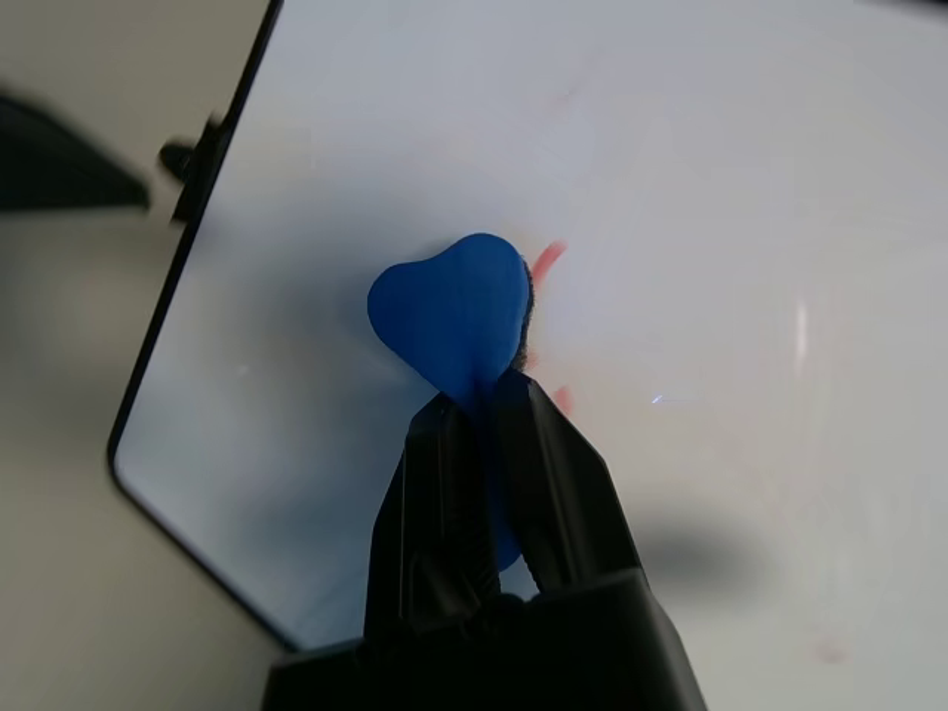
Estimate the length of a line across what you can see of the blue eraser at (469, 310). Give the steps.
Real size: about 3.3 cm
Opposite edges: (416, 370), (519, 255)
Size in the image = sqrt((519 - 416)^2 + (370 - 255)^2) = 154 px
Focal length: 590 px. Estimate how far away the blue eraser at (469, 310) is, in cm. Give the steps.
Depth = focal length * real size / size in the image = 590 * 3.3 / 154 = 12.6 cm
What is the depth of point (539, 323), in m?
0.150
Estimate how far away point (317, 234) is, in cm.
16.7
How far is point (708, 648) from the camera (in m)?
0.142
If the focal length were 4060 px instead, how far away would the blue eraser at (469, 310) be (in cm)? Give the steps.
Depth = focal length * real size / size in the image = 4060 * 3.3 / 154 = 87.0 cm
